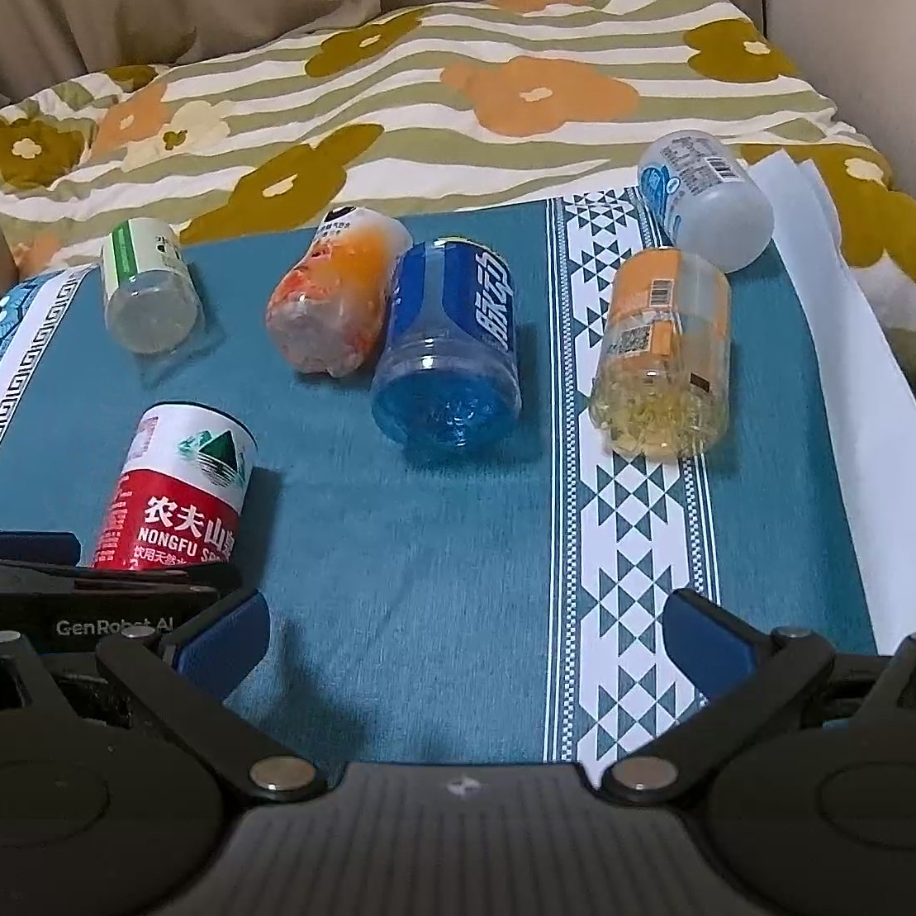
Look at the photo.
If someone slid the blue cloth seen at [476, 609] over to the blue bottle, would it travel up or down in the frame?

up

Looking at this image, is the blue bottle narrow enough for a gripper whose fingers open to 0.08 m? Answer yes or no.

yes

